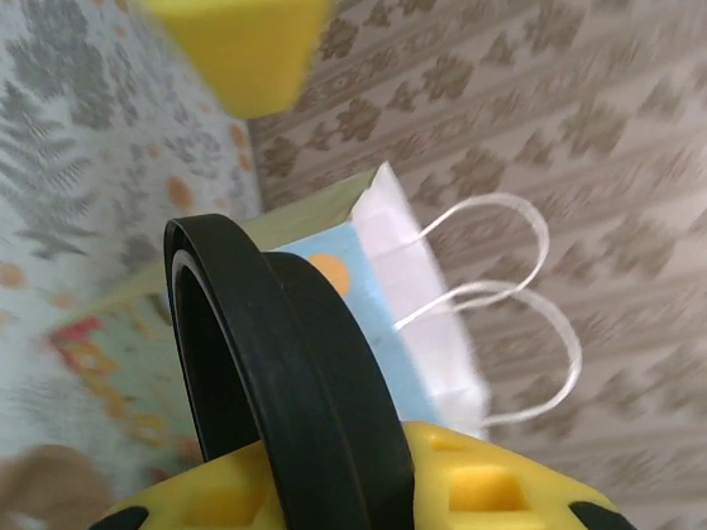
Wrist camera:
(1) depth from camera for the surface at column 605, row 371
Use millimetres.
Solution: Roughly 518 mm from the viewpoint.
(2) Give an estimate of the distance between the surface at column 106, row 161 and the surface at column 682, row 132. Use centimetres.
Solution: Roughly 59.0 cm.
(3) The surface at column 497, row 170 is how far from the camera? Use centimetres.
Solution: Looks like 60.0 cm.
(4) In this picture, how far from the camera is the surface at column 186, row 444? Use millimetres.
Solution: The depth is 389 mm.
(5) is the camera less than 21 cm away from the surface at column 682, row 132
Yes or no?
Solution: no
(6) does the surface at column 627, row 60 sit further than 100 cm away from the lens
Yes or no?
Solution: no
